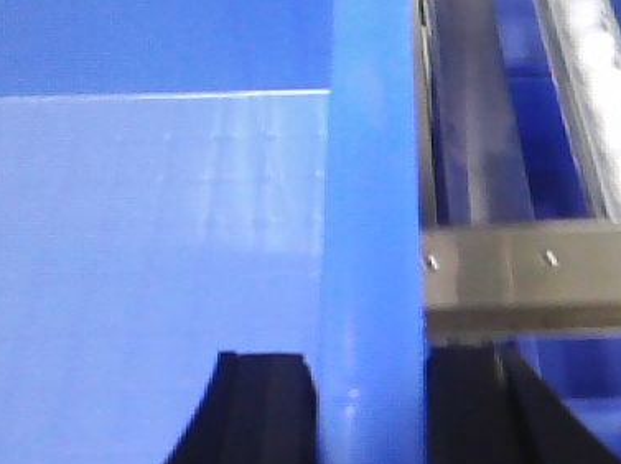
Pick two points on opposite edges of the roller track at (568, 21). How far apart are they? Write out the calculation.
True size ≈ 4.6 cm
Edges: (542, 31), (611, 6)
Size in pixels = √((611 − 542)² + (31 − 6)²) = 73 px
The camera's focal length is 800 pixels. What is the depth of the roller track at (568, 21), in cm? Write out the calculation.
Depth = focal length × true size / size in pixels = 800 × 4.6 / 73 = 50.4 cm
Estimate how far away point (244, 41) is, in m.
0.30
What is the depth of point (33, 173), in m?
0.32
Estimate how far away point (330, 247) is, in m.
0.11
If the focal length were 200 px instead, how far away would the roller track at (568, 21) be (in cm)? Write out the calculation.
Depth = focal length × true size / size in pixels = 200 × 4.6 / 73 = 12.6 cm
